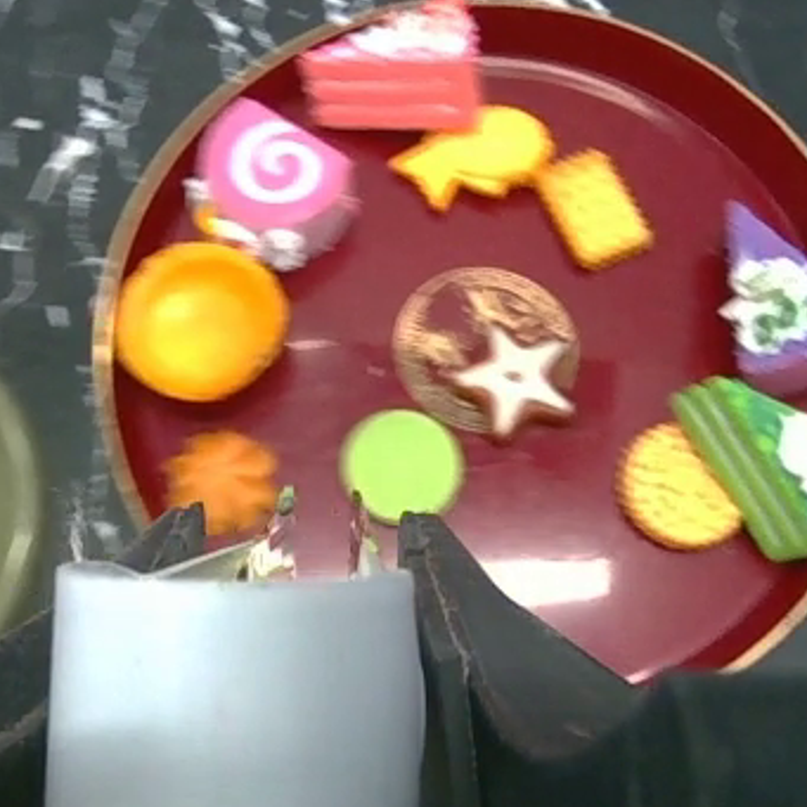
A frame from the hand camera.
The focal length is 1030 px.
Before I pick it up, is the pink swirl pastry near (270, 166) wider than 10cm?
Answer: No.
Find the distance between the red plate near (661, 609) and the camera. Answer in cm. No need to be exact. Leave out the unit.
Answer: 38
